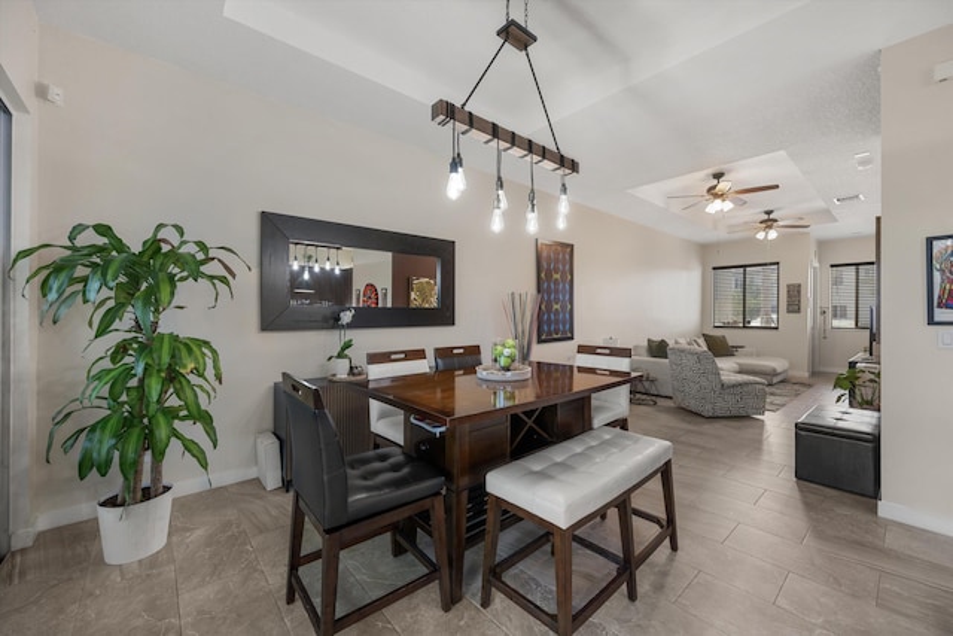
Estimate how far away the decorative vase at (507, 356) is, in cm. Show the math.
Edge pixels: (505, 339), (505, 371)
True size ≈ 19.5 cm
Size in pixels = 371 - 339 = 32 px
Focal length ≈ 400 px
Depth = focal length · true size / size in pixels = 400 · 19.5 / 32 = 243.8 cm
